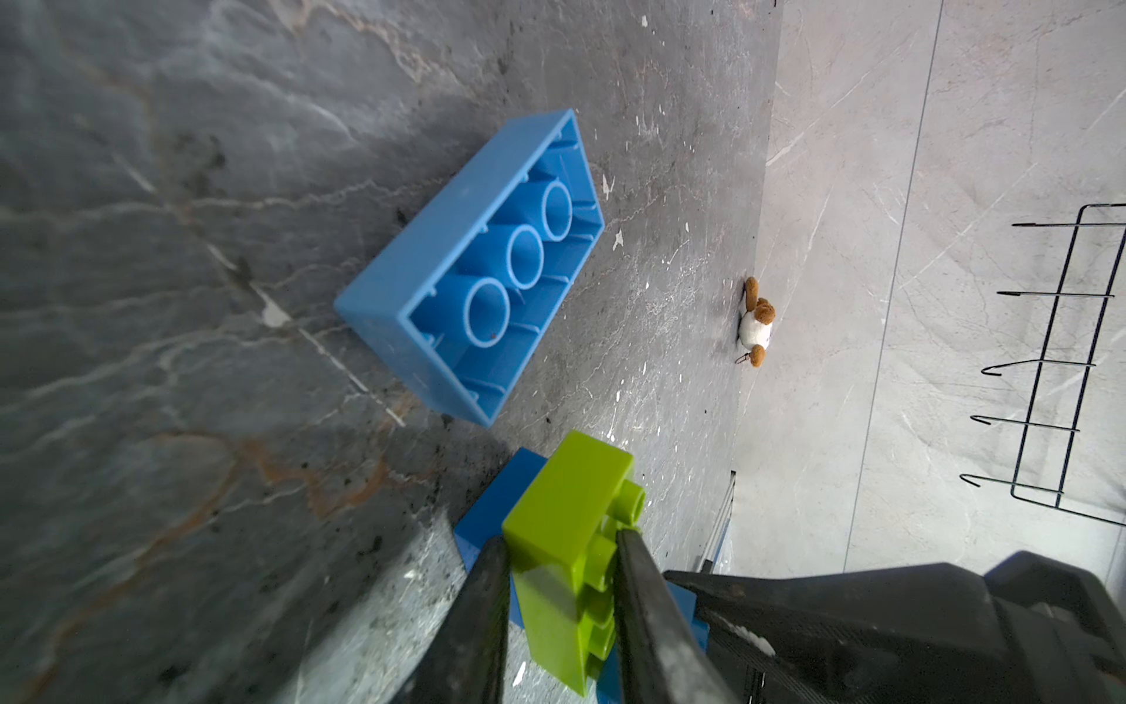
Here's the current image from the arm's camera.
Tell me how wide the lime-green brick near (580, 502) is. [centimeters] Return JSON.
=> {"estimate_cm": 2.3}
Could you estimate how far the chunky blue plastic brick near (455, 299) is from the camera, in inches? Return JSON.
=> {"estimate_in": 2.8}
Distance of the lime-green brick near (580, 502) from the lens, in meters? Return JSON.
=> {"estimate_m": 0.091}
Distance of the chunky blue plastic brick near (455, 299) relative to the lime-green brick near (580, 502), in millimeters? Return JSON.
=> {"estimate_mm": 52}
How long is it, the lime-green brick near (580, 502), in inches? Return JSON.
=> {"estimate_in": 2.4}
